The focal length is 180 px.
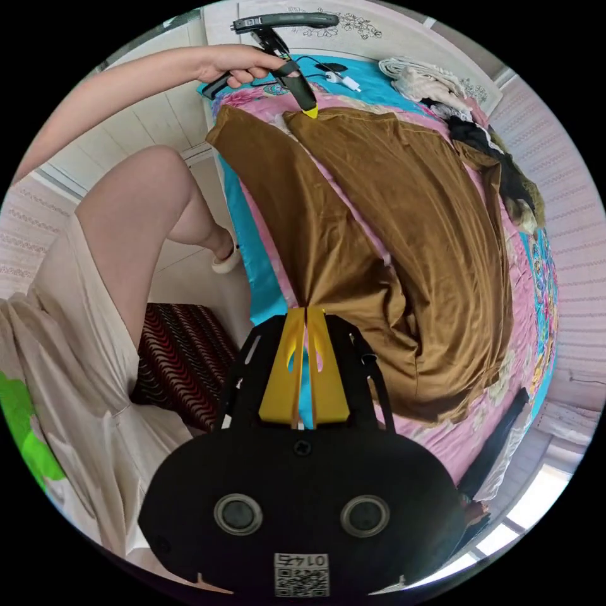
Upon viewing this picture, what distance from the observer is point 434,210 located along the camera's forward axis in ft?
0.78

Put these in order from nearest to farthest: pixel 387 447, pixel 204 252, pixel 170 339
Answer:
pixel 387 447
pixel 170 339
pixel 204 252

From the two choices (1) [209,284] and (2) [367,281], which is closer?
(2) [367,281]

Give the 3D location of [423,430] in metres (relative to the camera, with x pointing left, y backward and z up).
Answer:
(-0.247, -0.258, -0.247)

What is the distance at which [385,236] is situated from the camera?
23.1 cm

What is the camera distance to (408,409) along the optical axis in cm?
24.8

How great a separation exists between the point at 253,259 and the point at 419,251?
0.908ft

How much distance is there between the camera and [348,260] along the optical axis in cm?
24.0

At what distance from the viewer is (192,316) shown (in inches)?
22.71

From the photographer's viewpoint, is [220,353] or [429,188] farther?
[220,353]

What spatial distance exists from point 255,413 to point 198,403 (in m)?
0.40

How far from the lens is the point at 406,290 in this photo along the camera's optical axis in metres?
0.23

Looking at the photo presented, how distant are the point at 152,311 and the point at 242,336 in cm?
50.8

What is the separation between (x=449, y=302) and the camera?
0.25 meters

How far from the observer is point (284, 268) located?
24.9 centimetres

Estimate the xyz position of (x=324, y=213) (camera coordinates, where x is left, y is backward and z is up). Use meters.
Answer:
(-0.032, -0.236, 0.142)

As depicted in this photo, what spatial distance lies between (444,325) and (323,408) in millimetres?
306

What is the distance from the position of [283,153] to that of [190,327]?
0.55 m

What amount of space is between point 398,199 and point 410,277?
0.14 metres

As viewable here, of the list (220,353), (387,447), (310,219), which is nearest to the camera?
(387,447)

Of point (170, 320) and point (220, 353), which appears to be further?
point (220, 353)

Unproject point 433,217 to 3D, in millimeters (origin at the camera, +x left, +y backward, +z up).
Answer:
(-235, -239, 165)

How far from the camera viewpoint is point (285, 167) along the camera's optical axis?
232 millimetres
